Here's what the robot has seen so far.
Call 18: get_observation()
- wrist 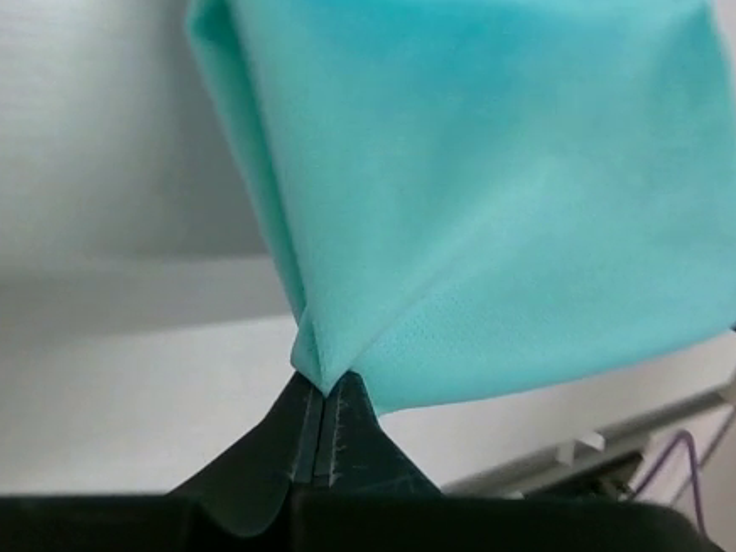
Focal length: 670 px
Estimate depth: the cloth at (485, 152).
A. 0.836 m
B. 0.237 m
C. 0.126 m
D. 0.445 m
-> B
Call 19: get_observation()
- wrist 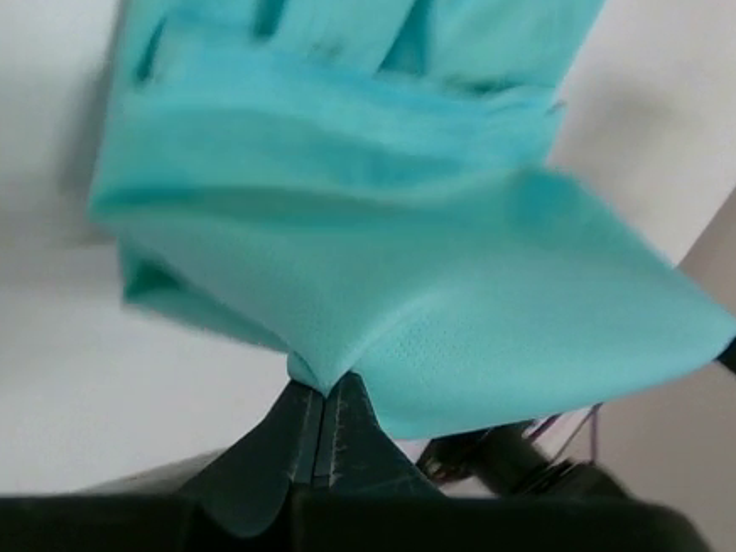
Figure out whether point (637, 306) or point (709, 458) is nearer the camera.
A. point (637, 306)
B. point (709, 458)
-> A
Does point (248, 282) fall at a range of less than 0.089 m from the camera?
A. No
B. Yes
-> A
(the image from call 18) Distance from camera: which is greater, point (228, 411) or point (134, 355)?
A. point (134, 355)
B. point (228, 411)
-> B
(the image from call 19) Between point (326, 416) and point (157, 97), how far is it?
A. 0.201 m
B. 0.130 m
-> B
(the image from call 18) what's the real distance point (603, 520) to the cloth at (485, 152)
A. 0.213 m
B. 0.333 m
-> A
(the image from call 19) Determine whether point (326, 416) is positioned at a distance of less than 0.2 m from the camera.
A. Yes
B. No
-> A
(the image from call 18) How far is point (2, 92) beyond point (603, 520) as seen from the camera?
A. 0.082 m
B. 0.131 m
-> B
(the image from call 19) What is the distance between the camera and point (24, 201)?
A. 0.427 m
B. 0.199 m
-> B
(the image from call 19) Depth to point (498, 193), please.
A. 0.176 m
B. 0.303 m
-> B
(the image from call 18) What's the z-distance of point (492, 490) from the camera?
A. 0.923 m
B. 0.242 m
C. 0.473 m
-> C
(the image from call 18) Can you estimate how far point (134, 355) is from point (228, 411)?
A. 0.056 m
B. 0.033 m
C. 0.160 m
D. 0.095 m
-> A
